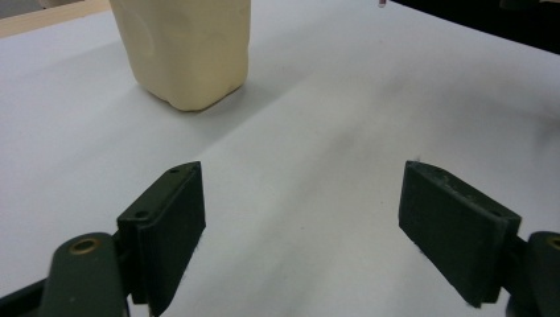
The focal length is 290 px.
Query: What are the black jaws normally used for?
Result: They are used for gripping and holding objects.
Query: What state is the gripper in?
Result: Open
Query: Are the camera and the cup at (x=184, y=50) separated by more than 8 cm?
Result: yep
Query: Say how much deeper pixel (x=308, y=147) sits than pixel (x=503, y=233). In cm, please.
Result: approx. 16.7 cm
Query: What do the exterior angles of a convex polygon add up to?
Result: Taking one at each vertex, they add up to 360 degrees.
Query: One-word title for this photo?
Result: Tabletop
